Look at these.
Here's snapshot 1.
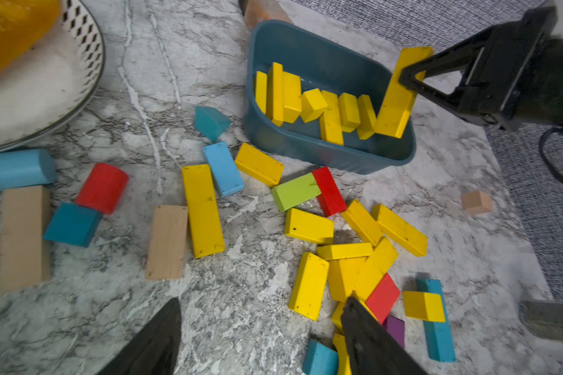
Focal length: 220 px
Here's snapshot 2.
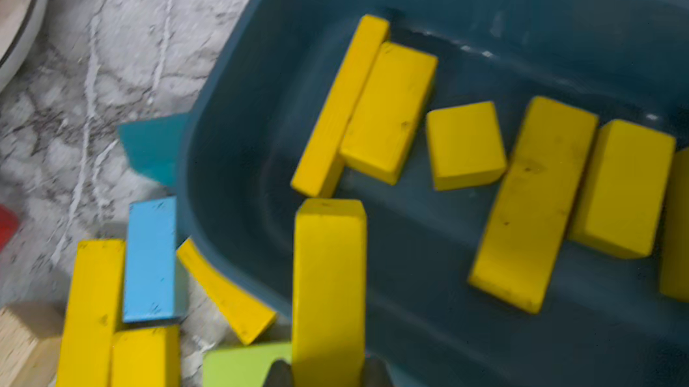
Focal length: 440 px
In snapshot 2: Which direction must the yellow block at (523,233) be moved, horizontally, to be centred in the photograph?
Left
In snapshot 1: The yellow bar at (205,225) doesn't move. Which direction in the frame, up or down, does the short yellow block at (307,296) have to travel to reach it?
Up
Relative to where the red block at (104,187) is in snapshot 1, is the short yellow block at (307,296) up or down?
Down
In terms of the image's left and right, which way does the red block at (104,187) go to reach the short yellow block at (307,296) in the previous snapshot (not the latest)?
Right
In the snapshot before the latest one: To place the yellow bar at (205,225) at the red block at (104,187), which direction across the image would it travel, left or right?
Left
